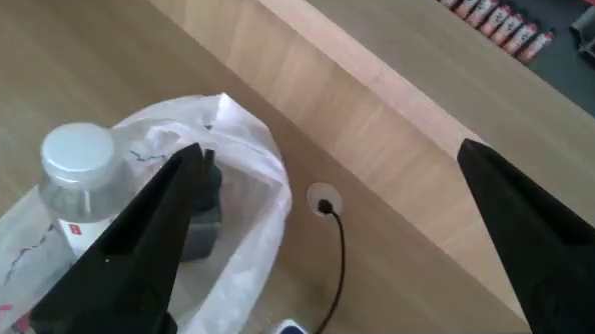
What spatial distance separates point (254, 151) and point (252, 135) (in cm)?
2.7

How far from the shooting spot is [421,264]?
475 mm

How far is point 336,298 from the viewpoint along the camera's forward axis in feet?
1.30

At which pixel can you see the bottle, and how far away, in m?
[76, 170], 0.195 m

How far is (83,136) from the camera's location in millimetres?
205

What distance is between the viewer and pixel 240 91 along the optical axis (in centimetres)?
53.2

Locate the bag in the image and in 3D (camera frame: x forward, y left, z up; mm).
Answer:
[238, 154], at (322, 58, 12)

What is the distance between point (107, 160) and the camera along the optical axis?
0.21m

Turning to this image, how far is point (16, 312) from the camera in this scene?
287 mm

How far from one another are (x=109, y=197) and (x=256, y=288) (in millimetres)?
158

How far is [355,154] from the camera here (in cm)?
46.3

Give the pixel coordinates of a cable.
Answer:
(343,260)

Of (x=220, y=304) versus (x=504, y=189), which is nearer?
(x=504, y=189)

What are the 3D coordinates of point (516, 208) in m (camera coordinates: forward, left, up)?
(0.086, -0.059, -0.011)

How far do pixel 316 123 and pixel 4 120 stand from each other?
378 millimetres

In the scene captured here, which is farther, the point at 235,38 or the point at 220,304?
the point at 235,38

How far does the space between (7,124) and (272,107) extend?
1.091 feet

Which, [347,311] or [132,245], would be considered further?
[347,311]

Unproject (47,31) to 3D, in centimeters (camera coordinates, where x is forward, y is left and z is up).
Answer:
(47.1, 35.9, 19.5)

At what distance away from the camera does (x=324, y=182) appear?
19.46 inches
